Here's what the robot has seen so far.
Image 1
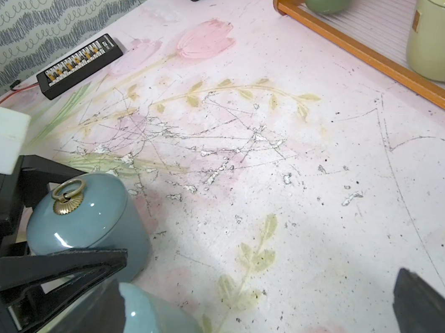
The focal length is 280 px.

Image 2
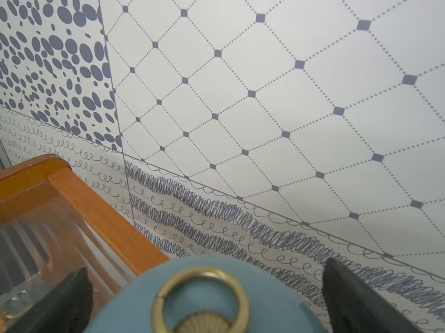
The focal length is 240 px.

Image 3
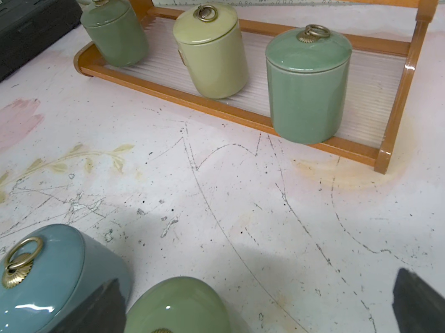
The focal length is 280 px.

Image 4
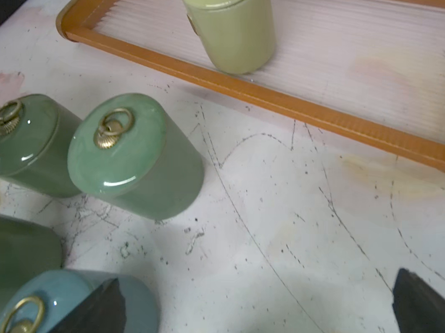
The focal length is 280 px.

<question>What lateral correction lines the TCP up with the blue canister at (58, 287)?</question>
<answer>0.122 m left.</answer>
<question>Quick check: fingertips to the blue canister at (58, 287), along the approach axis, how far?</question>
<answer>0.050 m.</answer>
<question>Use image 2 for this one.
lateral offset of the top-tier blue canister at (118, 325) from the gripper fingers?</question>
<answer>0.024 m left.</answer>
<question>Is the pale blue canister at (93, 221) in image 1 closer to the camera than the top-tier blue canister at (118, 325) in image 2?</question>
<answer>No.</answer>
